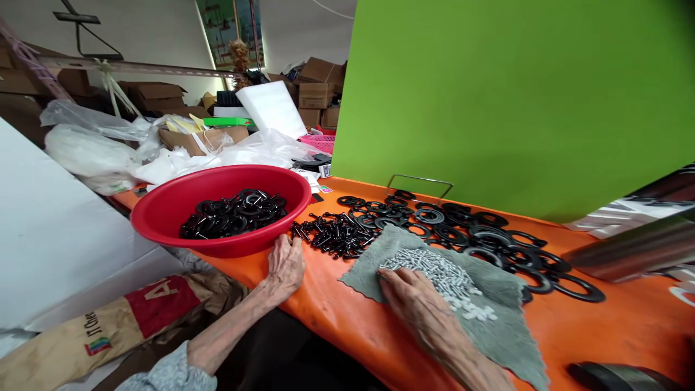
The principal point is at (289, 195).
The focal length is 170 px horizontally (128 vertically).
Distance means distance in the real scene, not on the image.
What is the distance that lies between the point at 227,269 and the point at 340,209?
0.335 m

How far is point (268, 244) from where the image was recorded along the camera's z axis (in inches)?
13.83

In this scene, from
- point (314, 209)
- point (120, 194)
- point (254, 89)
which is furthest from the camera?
point (254, 89)

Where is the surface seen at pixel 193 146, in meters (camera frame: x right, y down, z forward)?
(-0.377, -0.254, 0.663)

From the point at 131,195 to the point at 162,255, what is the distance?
0.332 metres

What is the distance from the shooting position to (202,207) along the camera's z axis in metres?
0.432

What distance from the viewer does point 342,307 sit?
0.865ft

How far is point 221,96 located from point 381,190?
0.931 metres

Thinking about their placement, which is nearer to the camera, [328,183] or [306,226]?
[306,226]

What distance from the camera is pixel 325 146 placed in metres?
0.789

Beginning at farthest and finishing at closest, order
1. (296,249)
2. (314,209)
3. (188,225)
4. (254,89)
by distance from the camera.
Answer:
(254,89) > (314,209) > (188,225) > (296,249)

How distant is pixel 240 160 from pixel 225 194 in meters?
0.201

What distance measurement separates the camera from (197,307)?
0.565m

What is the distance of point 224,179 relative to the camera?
0.497 meters

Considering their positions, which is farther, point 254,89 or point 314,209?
point 254,89

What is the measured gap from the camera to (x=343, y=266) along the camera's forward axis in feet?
1.080

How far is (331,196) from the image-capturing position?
1.792 ft

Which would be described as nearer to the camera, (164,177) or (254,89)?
(164,177)

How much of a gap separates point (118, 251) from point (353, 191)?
0.832 meters

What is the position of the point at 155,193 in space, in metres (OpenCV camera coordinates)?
(-0.301, -0.005, 0.379)

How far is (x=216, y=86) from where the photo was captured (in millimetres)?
3321

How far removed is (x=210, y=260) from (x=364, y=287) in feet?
0.994

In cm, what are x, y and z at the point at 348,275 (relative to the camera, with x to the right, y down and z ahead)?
(10.7, 19.3, 30.9)
